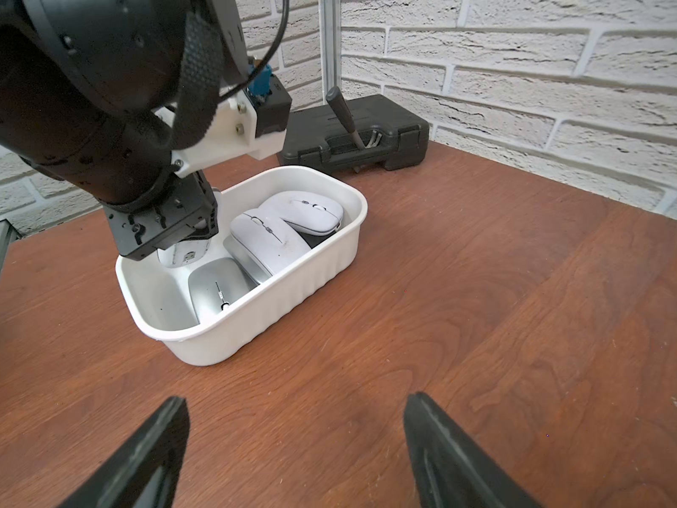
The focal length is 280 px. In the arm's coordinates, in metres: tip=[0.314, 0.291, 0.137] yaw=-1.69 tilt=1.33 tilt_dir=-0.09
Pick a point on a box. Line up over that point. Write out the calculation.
Box: at (279, 307)
Where the gripper would land: (321, 505)
Gap right in the picture ≈ -0.031 m
Gap up in the picture ≈ 0.128 m
Picture right, in the arm's axes = (cos(yaw), sin(yaw)) = (cos(-1.69), sin(-1.69)) = (-0.119, -0.993)
Picture up, in the arm's axes = (-sin(yaw), cos(yaw)) = (0.993, -0.119)
Move = gap right × picture right + gap up × picture up = -0.031 × (-0.119, -0.993) + 0.128 × (0.993, -0.119) = (0.131, 0.016) m
New position = tip + move = (0.314, 0.291) + (0.131, 0.016) = (0.445, 0.307) m
Length of the move = √(0.131² + 0.016²) = 0.132 m
Lined up already (within 0.02 m)? 0.132 ≥ 0.02, so no
